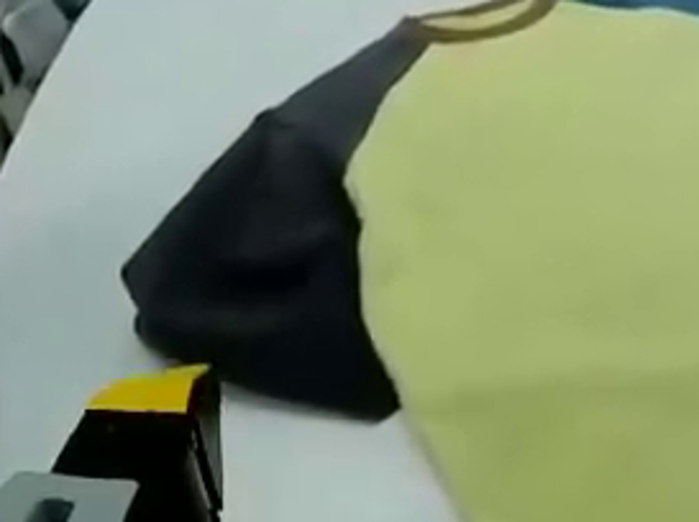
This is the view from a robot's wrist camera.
Q: Between the point at (185, 136) and the point at (492, 175), which is at greater depth?
A: The point at (185, 136).
Q: Of the point at (375, 47) and the point at (646, 93), which is a longer way from the camera?
A: The point at (375, 47).
Q: How far away does the point at (405, 433) sit from the point where this was shot, in cm?
A: 19.8 centimetres.
Q: How far off is the point at (111, 103) from whoever took this picture, in cm?
A: 46.6 centimetres.
Q: How far is the point at (623, 239) from me, looking through this camera, in cm?
A: 21.8 centimetres.
